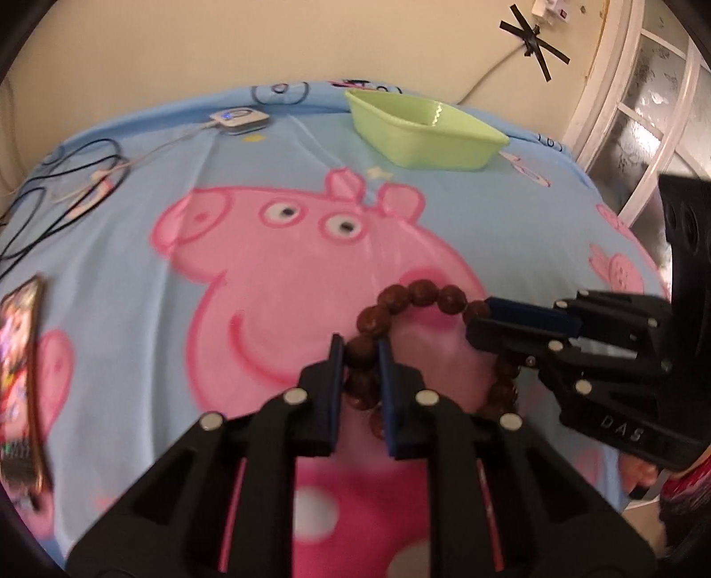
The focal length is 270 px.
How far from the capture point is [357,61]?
0.327 meters

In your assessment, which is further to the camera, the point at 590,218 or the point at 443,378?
the point at 590,218

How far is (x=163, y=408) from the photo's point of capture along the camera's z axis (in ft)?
0.308

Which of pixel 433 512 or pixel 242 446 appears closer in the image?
pixel 433 512

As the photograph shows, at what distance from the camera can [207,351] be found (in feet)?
0.386

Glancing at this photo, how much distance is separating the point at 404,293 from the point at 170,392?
0.423 ft

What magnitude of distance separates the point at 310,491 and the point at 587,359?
0.425 feet

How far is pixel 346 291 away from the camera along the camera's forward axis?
15.3cm

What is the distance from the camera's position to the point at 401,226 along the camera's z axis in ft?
0.651

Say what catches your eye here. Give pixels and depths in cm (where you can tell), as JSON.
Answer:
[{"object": "blue cartoon-pig bedsheet", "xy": [133, 275], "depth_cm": 13.3}, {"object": "brown beaded bracelet", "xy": [422, 293]}]

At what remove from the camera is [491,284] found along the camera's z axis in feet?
0.576

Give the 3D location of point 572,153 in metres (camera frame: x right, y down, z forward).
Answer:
(0.577, -0.348, 0.513)

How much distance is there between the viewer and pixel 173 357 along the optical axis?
0.363 ft

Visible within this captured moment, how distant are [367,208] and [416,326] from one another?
4.05 inches

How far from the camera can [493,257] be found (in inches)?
7.65

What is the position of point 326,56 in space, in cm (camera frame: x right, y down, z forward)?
(-4.8, -34.2, 31.1)

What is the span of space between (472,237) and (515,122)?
1.593ft
